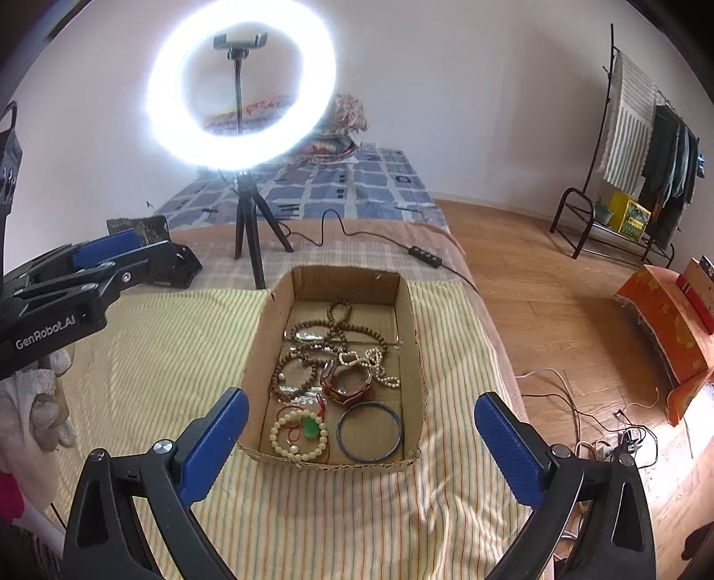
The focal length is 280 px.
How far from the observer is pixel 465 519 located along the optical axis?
0.202 metres

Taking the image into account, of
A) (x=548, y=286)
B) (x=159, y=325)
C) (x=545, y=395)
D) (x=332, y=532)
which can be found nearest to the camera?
(x=332, y=532)

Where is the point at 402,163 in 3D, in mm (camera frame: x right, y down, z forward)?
(203, -689, 1155)

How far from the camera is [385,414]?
0.289 metres

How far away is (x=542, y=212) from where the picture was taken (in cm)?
161.5

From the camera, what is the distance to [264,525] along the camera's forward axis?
19.5 cm

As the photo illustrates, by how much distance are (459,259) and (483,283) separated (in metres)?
0.545

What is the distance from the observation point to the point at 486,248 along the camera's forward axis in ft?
4.063

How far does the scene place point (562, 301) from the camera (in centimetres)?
98.0

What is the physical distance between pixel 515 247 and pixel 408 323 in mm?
1267

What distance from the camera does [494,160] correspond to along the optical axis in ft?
4.653

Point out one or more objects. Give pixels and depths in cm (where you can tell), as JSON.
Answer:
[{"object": "dark blue bangle", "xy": [369, 431]}, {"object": "red-brown bracelet", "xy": [346, 386]}, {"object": "green pendant", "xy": [311, 428], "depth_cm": 26.8}, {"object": "shallow cardboard box", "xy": [413, 339], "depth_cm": 30.5}, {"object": "white pearl strand", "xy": [379, 364]}, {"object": "black tripod", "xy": [248, 232], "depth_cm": 40.9}]

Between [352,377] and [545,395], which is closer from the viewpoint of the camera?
[352,377]

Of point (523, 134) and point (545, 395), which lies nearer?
point (545, 395)

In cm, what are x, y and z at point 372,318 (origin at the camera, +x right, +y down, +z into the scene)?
(1.8, 1.2, 39.2)

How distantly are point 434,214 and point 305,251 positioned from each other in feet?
1.324

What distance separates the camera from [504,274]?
1.083 m

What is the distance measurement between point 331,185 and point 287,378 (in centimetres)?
75.0
